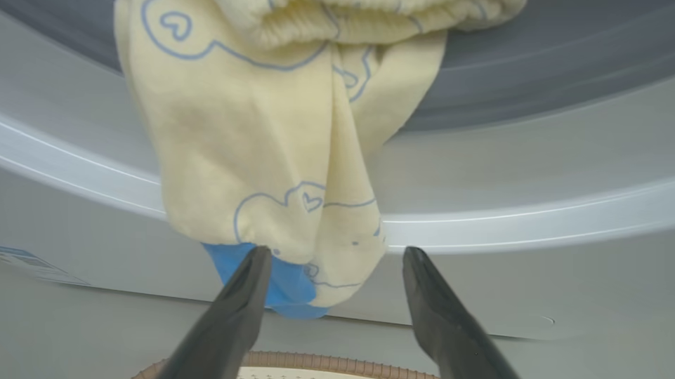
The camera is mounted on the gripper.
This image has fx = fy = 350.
Depth comparison of the surface at (663,238) and the surface at (337,140): the farther is the surface at (663,238).
Checking the surface at (226,29) against the surface at (463,239), the one with less depth is the surface at (226,29).
The surface at (648,236) lies at roughly 167 millimetres from the camera.
The real-world distance between the surface at (66,196) and the surface at (648,236) is approximately 309 millimetres.
From where the picture was taken, the surface at (66,196) is about 184 millimetres away.
